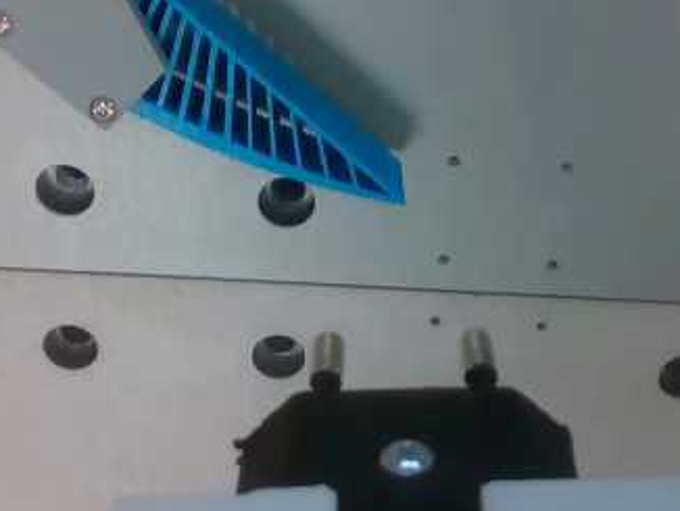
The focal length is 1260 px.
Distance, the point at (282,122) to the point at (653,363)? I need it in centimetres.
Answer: I get 15.8cm.
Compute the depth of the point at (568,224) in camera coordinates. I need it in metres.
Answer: Roughly 0.408m from the viewpoint.
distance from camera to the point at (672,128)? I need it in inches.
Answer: Maybe 15.3in.
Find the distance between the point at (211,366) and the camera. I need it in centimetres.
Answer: About 44.0cm from the camera.
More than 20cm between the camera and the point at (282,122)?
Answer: yes
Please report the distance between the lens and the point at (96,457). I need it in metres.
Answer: 0.461m from the camera.
